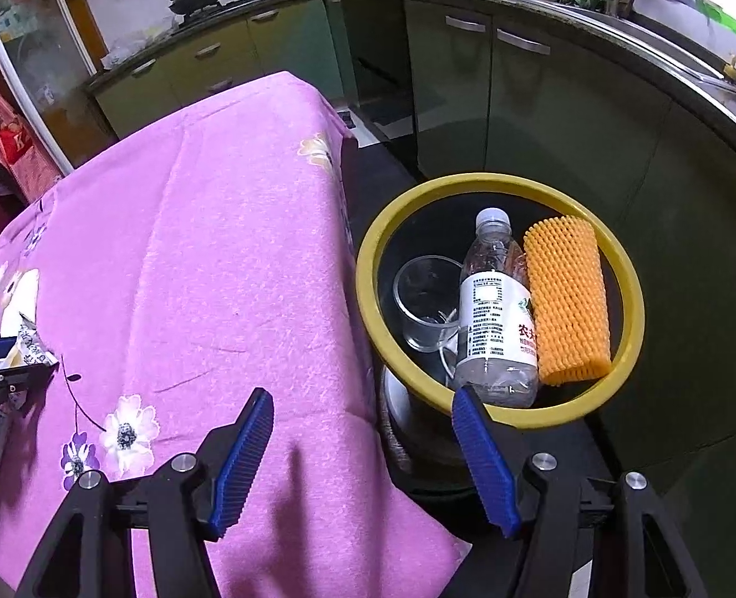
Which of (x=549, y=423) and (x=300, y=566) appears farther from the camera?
(x=549, y=423)

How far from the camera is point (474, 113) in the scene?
0.722 metres

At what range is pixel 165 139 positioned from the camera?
0.343 m

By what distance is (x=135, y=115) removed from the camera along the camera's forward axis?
4.231 feet

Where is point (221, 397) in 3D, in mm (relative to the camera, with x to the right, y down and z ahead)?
(-76, 51, 161)

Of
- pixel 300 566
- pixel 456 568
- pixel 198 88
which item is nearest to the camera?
pixel 300 566

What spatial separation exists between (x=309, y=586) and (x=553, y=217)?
0.334 metres

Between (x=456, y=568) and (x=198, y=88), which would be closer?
(x=456, y=568)

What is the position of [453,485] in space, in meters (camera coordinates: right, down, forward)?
(0.137, 0.291, 0.468)

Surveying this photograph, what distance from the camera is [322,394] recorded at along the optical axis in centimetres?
15.6

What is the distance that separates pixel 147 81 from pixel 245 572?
1.935m

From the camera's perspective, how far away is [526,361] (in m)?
0.206

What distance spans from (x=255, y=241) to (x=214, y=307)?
0.177 feet

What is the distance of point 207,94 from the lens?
4.598 feet

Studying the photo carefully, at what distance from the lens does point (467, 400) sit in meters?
0.105

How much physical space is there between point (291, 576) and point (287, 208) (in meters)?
0.224

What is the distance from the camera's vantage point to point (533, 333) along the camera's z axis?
22.4 cm
